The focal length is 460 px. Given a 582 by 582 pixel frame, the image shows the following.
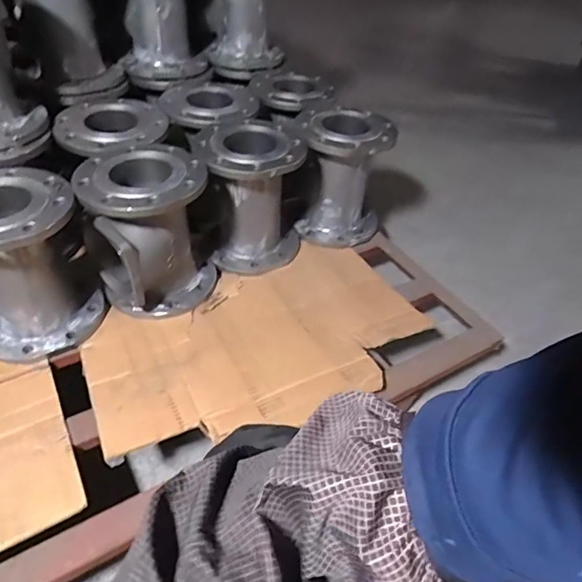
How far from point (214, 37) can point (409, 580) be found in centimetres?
128.4

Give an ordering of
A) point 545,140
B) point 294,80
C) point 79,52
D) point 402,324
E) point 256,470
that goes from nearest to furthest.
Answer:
point 256,470 < point 402,324 < point 79,52 < point 294,80 < point 545,140

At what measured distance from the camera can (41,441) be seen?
0.649 m

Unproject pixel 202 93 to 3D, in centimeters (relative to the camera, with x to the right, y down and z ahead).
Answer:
(-20.4, -45.7, 105.4)

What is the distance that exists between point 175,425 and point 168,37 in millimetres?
874

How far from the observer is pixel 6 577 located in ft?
1.763

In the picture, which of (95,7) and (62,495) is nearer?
(62,495)

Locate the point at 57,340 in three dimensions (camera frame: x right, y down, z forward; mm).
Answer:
(-400, 85, 780)

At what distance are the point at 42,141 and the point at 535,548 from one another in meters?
0.967

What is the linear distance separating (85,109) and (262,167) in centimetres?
39.5

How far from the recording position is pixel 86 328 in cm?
82.4

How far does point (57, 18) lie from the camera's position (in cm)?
88.4

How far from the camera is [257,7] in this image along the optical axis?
42.31 inches

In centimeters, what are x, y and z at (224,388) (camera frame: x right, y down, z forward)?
(-10.8, 15.8, 73.9)

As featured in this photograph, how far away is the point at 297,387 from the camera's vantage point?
72.2 cm

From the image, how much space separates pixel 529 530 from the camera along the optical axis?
167 millimetres

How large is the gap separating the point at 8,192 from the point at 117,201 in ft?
0.537

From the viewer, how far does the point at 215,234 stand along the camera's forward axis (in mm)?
960

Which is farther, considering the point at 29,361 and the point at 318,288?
the point at 318,288

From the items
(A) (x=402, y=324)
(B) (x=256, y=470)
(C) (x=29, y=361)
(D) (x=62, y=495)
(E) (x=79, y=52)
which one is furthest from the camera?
(E) (x=79, y=52)

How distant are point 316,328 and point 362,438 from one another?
2.087 ft

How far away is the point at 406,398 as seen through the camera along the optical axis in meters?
0.818

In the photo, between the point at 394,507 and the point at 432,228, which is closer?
the point at 394,507
